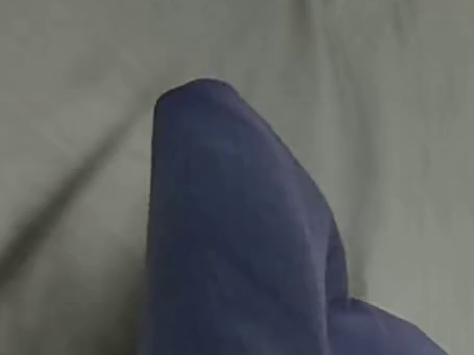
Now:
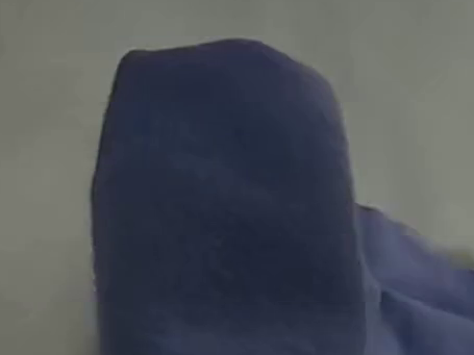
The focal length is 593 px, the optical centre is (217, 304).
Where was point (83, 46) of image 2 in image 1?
out of view
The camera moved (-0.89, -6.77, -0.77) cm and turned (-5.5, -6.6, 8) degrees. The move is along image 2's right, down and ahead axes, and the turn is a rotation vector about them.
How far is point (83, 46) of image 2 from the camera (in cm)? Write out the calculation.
In image 1: out of view, so can't triangulate
Depth: about 16.2 cm
